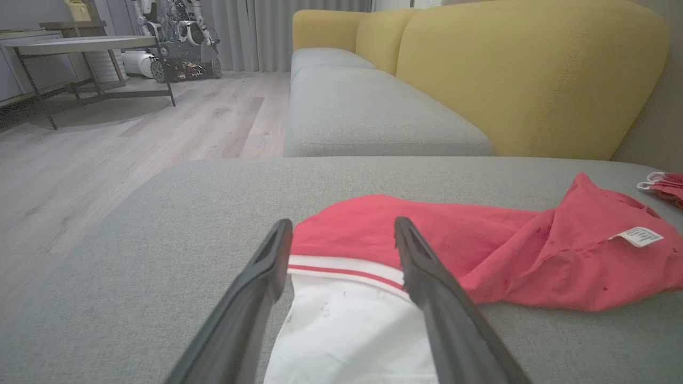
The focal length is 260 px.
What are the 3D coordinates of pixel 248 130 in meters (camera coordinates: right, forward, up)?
(-0.573, 1.596, 0.454)

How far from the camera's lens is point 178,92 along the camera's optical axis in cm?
233.9

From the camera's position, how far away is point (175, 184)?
0.39 meters

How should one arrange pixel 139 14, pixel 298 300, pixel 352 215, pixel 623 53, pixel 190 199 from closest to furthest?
1. pixel 298 300
2. pixel 352 215
3. pixel 190 199
4. pixel 623 53
5. pixel 139 14

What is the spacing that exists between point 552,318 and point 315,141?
21.49 inches

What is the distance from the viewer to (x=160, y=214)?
320 millimetres

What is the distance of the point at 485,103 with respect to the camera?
79.1 cm

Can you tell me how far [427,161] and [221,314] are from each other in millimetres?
452

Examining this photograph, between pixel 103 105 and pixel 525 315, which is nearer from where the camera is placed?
pixel 525 315

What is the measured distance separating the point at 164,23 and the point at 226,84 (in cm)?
105.4

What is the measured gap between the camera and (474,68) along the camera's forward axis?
0.84 metres

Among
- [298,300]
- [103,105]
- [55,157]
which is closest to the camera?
[298,300]

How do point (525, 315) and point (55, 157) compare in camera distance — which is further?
point (55, 157)

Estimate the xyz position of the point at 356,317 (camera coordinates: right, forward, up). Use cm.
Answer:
(1.0, 18.8, -8.2)

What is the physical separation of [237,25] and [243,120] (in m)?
2.19

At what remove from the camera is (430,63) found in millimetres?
1135

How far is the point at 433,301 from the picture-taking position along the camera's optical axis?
0.234ft

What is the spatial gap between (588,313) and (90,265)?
0.48 m

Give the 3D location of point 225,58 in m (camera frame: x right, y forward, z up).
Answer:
(-1.485, 3.272, 1.866)

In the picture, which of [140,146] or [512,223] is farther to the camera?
[140,146]

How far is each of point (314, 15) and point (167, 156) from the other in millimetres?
2116

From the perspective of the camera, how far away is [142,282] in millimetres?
236

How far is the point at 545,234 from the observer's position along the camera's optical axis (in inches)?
9.46
